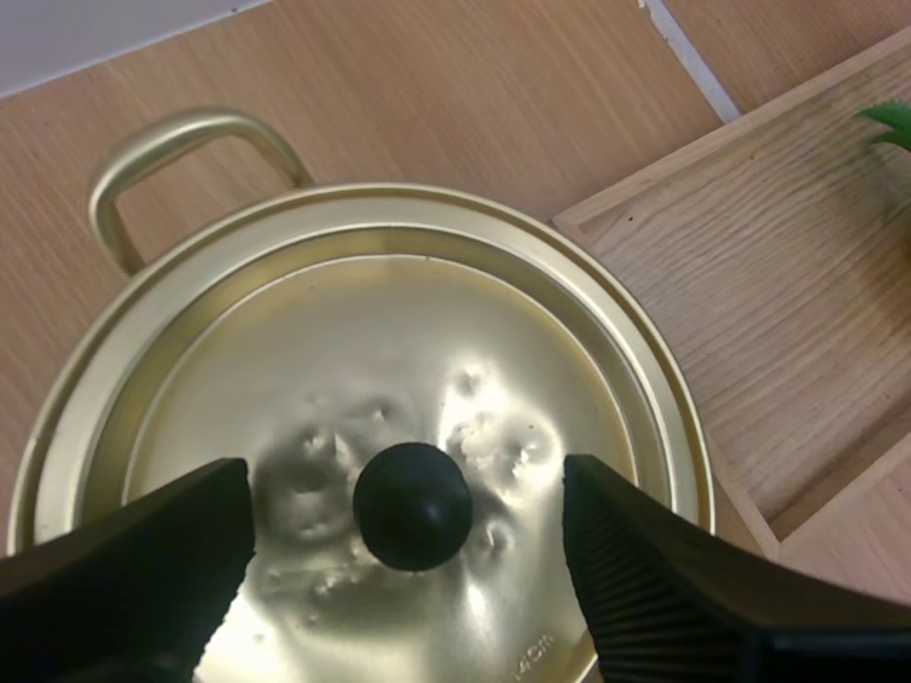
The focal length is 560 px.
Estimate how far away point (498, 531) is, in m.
0.14
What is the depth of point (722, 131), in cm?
24.2
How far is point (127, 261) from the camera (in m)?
0.14
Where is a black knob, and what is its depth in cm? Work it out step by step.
Location: (410, 504)
Endpoints: (412, 443), (412, 571)
Size in pixels = 571 - 443 = 128 px
Actual size ~ 2.6 cm
Depth = focal length * actual size / size in pixels = 560 * 2.6 / 128 = 11.4 cm
